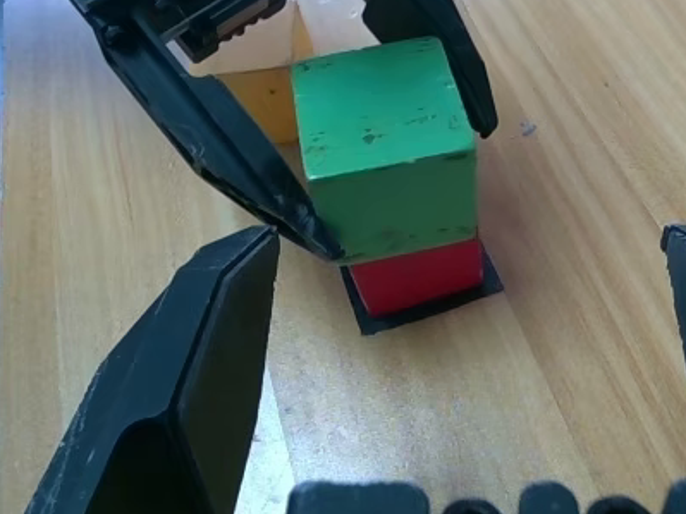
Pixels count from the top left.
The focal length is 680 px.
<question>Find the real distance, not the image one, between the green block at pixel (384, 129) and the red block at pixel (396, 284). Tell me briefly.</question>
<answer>Around 6.7 centimetres, point to point.</answer>
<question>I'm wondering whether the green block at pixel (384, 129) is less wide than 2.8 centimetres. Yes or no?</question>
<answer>No.</answer>
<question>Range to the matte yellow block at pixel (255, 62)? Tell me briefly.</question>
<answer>Around 24.9 centimetres.</answer>
